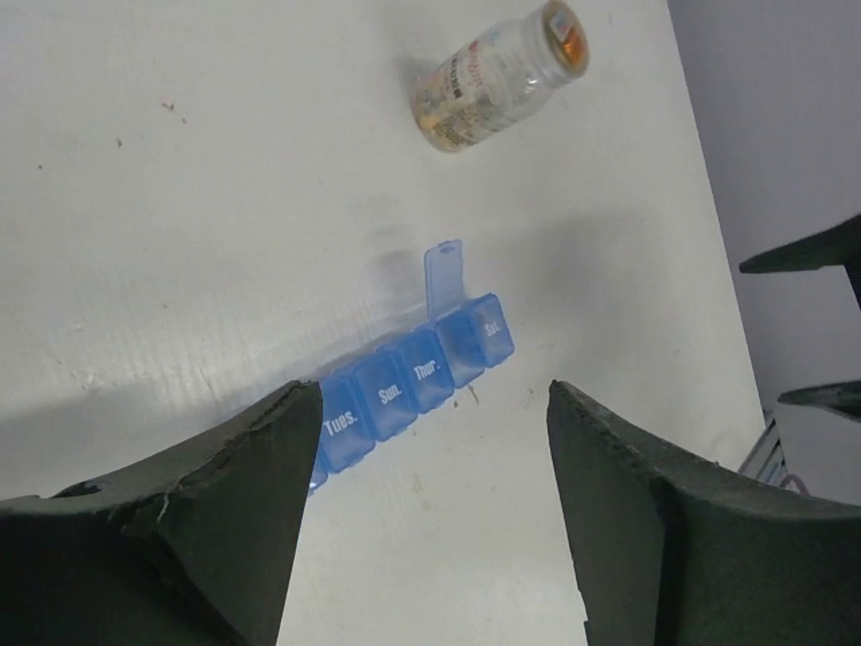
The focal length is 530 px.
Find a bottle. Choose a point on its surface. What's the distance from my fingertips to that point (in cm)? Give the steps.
Where the fingertips would meet: pixel (431, 392), depth ~ 14.9 cm
Bottle: pixel (498, 81), depth ~ 27.6 cm
Forward = object depth - fingertip depth = 27.6 - 14.9 = 12.7 cm
Right of the fingertips ~ 3.5 cm
Down from the fingertips ~ -14.8 cm
Straight-line distance = sqrt(forward**2 + right**2 + down**2) = sqrt(12.7**2 + 3.5**2 + (-14.8)**2) = 19.8 cm
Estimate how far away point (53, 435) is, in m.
0.18
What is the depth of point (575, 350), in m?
0.40
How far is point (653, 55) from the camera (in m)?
0.57
